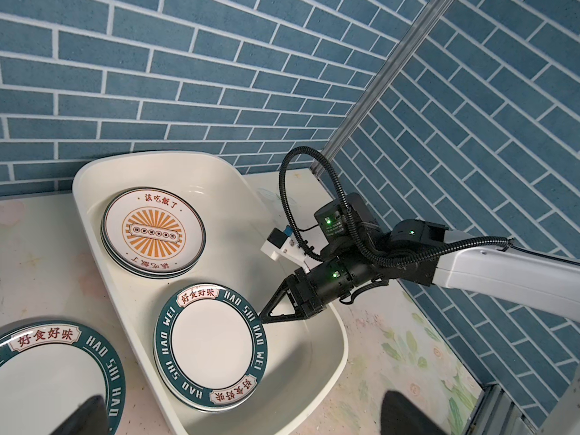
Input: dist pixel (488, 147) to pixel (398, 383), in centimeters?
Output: 53.1 cm
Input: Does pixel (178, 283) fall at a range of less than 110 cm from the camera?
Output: yes
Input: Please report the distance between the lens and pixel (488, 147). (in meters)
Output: 0.775 m
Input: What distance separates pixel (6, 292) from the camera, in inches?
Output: 13.6 in
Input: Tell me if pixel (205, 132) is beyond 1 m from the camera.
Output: no
